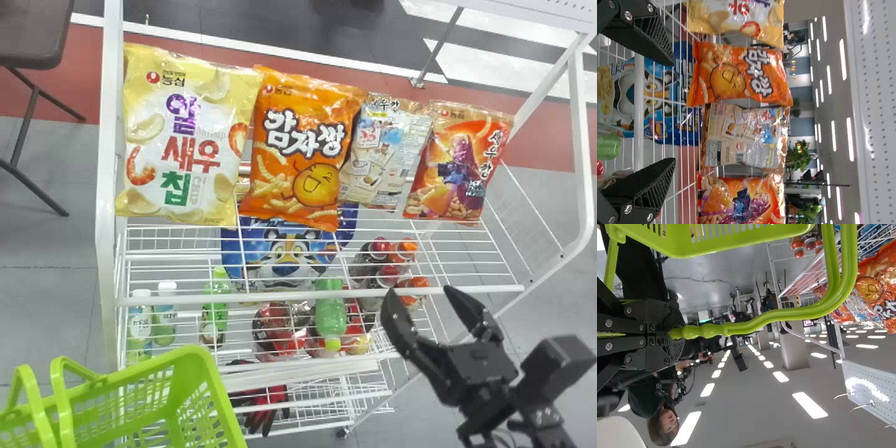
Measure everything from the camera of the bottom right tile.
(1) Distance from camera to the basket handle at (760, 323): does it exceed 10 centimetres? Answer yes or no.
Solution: yes
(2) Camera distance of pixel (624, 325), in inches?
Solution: about 5.0 inches
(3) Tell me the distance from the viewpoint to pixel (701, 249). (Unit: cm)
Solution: about 31.2 centimetres
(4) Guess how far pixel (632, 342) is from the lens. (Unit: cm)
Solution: about 13.5 centimetres
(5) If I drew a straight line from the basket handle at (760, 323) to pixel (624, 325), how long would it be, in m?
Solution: about 0.117 metres
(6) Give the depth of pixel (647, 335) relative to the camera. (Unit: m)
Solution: about 0.152 metres
